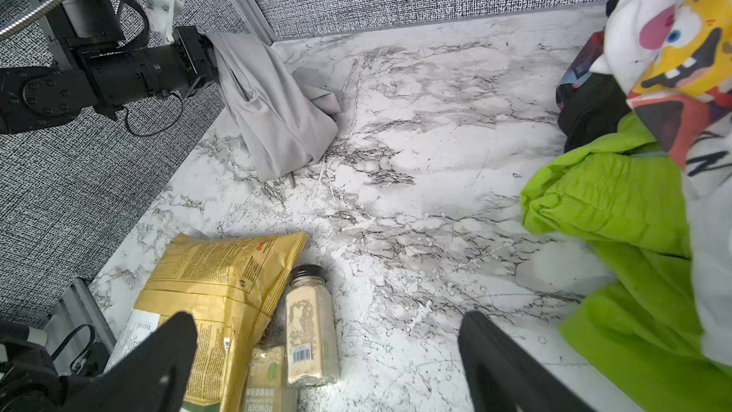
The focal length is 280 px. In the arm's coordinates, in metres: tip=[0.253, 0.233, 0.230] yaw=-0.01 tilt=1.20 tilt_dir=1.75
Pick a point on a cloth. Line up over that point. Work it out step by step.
Cloth: at (288, 132)
Going straight down, the gripper lands at: (432, 381)
Gap right in the image ≈ -0.131 m
Gap up in the image ≈ 0.288 m
Image right, in the arm's axes = (cos(yaw), sin(yaw)) = (cos(-0.01), sin(-0.01)) = (1.000, -0.010)
Image up, in the arm's axes = (-sin(yaw), cos(yaw)) = (0.010, 1.000)
Move = gap right × image right + gap up × image up = -0.131 × (1.000, -0.010) + 0.288 × (0.010, 1.000) = (-0.128, 0.289) m
New position = tip + move = (0.253, 0.233) + (-0.128, 0.289) = (0.125, 0.522) m
Length of the move = √((-0.128)² + 0.289²) = 0.316 m
Lined up to begin with (within 0.02 m)? 0.316 ≥ 0.02, so no
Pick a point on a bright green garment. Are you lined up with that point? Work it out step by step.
Bright green garment: at (606, 195)
Going straight down, the gripper lands at: (432, 381)
Gap right in the image ≈ 0.167 m
Gap up in the image ≈ 0.103 m
Image right, in the arm's axes = (cos(yaw), sin(yaw)) = (cos(-0.01), sin(-0.01)) = (1.000, -0.010)
Image up, in the arm's axes = (-sin(yaw), cos(yaw)) = (0.010, 1.000)
Move = gap right × image right + gap up × image up = 0.167 × (1.000, -0.010) + 0.103 × (0.010, 1.000) = (0.168, 0.101) m
New position = tip + move = (0.253, 0.233) + (0.168, 0.101) = (0.421, 0.334) m
Length of the move = √(0.168² + 0.101²) = 0.196 m
Lined up (within 0.02 m)? 0.196 ≥ 0.02, so no
